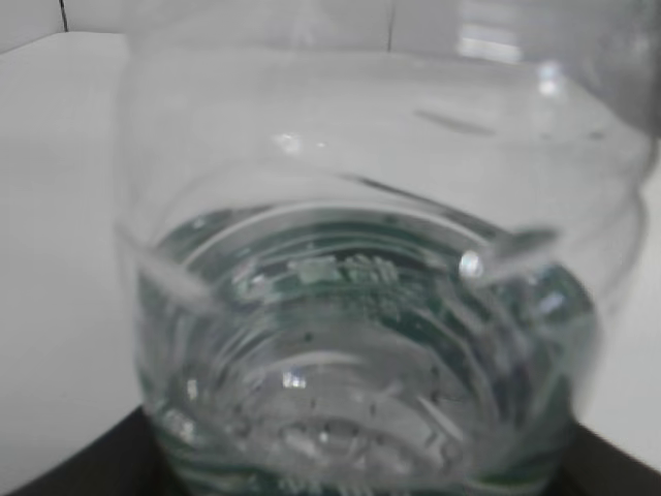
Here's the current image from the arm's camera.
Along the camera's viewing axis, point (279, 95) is 435 millimetres out.
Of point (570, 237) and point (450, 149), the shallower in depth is point (570, 237).
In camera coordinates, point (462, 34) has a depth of 622 millimetres.
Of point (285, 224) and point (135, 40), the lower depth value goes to point (285, 224).
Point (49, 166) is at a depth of 292 millimetres.
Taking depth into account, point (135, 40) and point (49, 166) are 306 millimetres apart.
